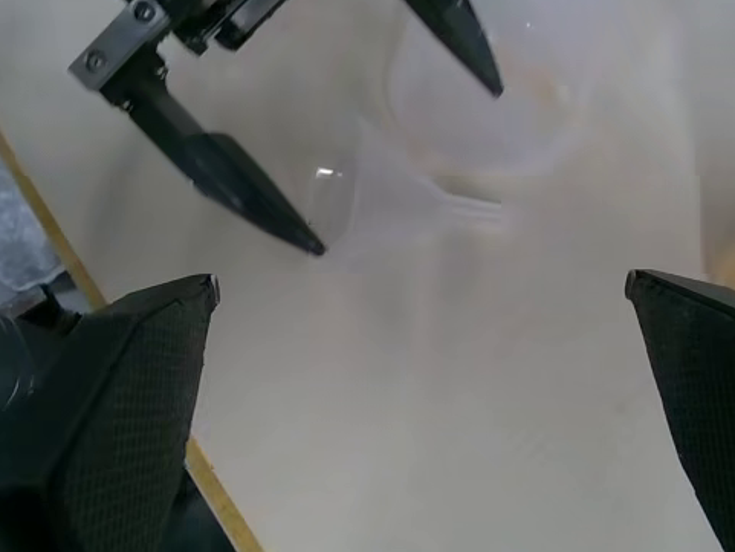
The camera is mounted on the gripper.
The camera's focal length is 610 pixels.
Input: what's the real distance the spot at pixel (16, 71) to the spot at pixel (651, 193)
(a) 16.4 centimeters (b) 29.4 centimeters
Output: b
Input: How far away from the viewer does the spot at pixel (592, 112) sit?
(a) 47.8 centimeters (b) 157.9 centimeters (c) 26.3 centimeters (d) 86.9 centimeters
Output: c
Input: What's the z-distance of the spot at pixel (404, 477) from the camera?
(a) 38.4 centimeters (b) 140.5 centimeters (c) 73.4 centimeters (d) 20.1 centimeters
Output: d
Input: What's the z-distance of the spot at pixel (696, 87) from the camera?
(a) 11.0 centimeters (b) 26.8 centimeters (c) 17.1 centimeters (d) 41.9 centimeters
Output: b
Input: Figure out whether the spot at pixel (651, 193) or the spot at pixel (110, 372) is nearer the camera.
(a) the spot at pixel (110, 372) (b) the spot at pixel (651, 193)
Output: a
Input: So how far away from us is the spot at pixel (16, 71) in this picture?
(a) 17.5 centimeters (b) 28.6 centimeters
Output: b
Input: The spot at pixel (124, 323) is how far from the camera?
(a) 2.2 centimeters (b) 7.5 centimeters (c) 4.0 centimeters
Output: b
